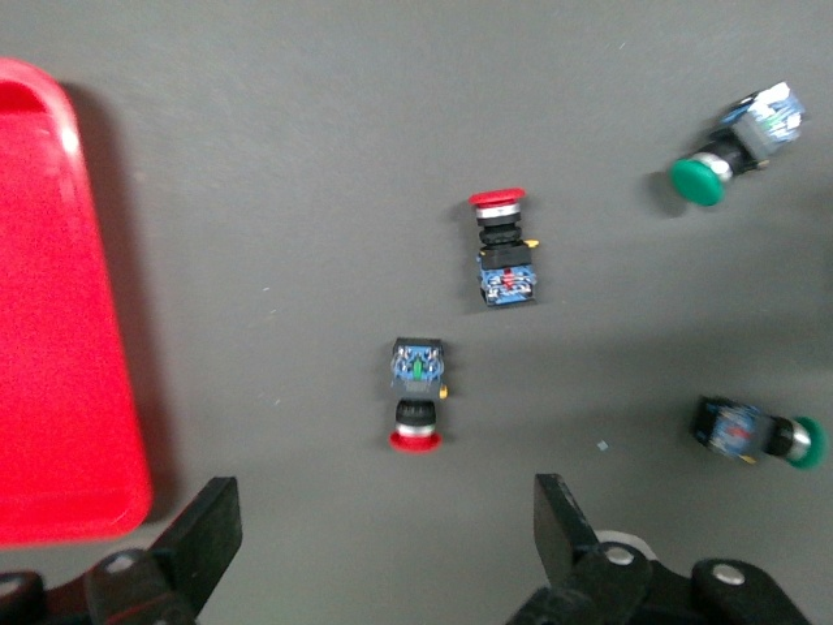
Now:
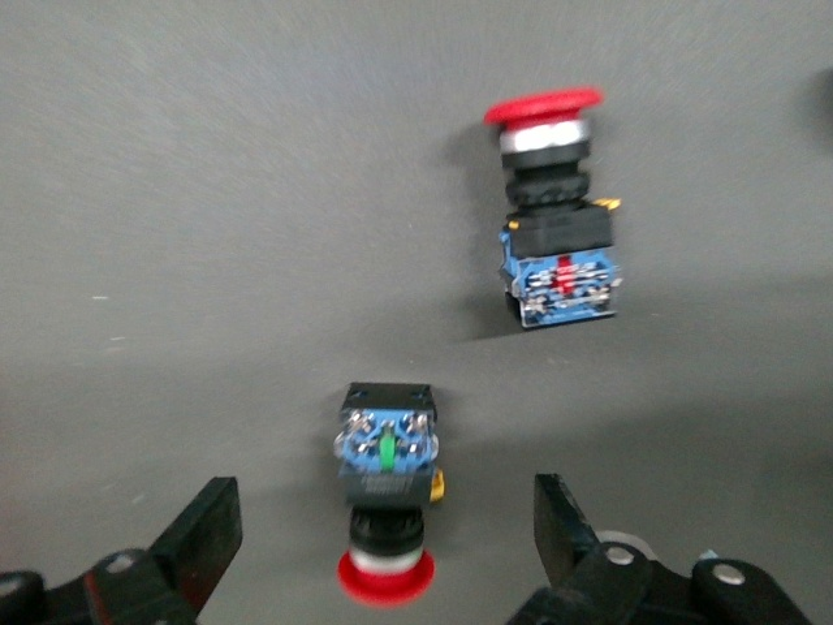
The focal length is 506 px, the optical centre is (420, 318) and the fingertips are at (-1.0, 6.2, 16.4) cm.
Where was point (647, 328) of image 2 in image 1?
[555, 308]
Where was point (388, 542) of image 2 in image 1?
[416, 418]
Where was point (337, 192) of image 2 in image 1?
[392, 234]
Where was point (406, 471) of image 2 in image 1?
[427, 380]
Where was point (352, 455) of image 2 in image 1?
[399, 371]
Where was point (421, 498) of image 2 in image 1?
[434, 395]
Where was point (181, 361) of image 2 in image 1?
[307, 323]
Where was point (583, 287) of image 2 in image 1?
[517, 284]
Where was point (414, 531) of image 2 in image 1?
[431, 414]
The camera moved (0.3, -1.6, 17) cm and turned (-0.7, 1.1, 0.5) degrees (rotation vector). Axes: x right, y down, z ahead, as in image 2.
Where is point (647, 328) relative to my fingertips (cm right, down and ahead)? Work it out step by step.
Match in image 1: (555, 308)
Lens distortion: small
Without the rotation = (555, 308) rotated by (0.7, -1.1, -0.5) degrees = (545, 301)
Disparity in x = 545 - 647 = -102 px
Pixels from centre = 545 - 420 = 125 px
Depth = (focal length · move right - pixels from centre · move ahead) / disparity = (506 · 0.3 - 125 · 17) / (-102) = (151.8 - 2125) / (-102) = -1973.2 / (-102) = 19.3 cm
Right of the camera = (x - centre x) · depth / focal length = (647 - 420) · 19.3 / 506 = 8.7 cm
Down from the camera = (y - centre y) · depth / focal length = (328 - 318) · 19.3 / 506 = 0.4 cm
From the fingertips = (right, down, depth) - fingertips = (8.7, 0.4, 19.3) - (-1.0, 6.2, 16.4) = (9.7, -5.8, 2.9) cm
Between the fingers? no
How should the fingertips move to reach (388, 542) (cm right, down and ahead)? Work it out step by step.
Match in image 1: (416, 418)
Lens distortion: small
Without the rotation = (416, 418) rotated by (0.7, -1.1, -0.5) degrees = (407, 412)
Disparity in y = 412 - 542 = -130 px
Pixels from centre = 412 - 318 = 94 px
Depth = (focal length · move down - pixels from centre · move ahead) / disparity = (506 · (-1.6) - 94 · 17) / (-130) = (-809.6 - 1598) / (-130) = -2407.6 / (-130) = 18.5 cm
Right of the camera = (x - centre x) · depth / focal length = (388 - 420) · 18.5 / 506 = -1.2 cm
Down from the camera = (y - centre y) · depth / focal length = (542 - 318) · 18.5 / 506 = 8.2 cm
From the fingertips = (right, down, depth) - fingertips = (-1.2, 8.2, 18.5) - (-1.0, 6.2, 16.4) = (-0.2, 2.0, 2.1) cm
Between the fingers? no
